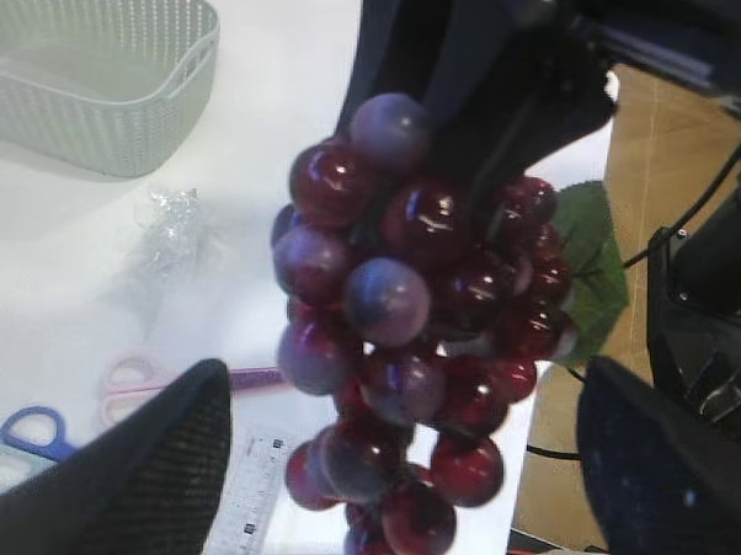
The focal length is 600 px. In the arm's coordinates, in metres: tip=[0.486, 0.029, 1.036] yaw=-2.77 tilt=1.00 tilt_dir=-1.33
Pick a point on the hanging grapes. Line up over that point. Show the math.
Hanging grapes: at (394, 310)
Going straight down, the gripper lands at: (402, 406)
Error right in the picture ≈ -0.005 m
Error up in the picture ≈ 0.012 m
Picture right, in the arm's axes = (cos(yaw), sin(yaw)) = (cos(-2.77), sin(-2.77)) = (-0.932, -0.363)
Picture up, in the arm's axes = (-sin(yaw), cos(yaw)) = (0.363, -0.932)
Move = error right × picture right + error up × picture up = -0.005 × (-0.932, -0.363) + 0.012 × (0.363, -0.932) = (0.009, -0.009) m
Goal = tip + move = (0.486, 0.029) + (0.009, -0.009) = (0.495, 0.020) m
Distance to move = √(0.009² + (-0.009)²) = 0.013 m
Lined up before moving (within 0.02 m)? 0.013 < 0.02, so yes
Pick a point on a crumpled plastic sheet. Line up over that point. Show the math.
Crumpled plastic sheet: at (174, 217)
Going straight down, the gripper lands at: (402, 406)
Error right in the picture ≈ -0.119 m
Error up in the picture ≈ 0.240 m
Picture right, in the arm's axes = (cos(yaw), sin(yaw)) = (cos(-2.77), sin(-2.77)) = (-0.932, -0.363)
Picture up, in the arm's axes = (-sin(yaw), cos(yaw)) = (0.363, -0.932)
Move = error right × picture right + error up × picture up = -0.119 × (-0.932, -0.363) + 0.240 × (0.363, -0.932) = (0.198, -0.180) m
Goal = tip + move = (0.486, 0.029) + (0.198, -0.180) = (0.684, -0.151) m
Distance to move = √(0.198² + (-0.180)²) = 0.268 m
Lined up before moving (within 0.02 m)? 0.268 ≥ 0.02, so no
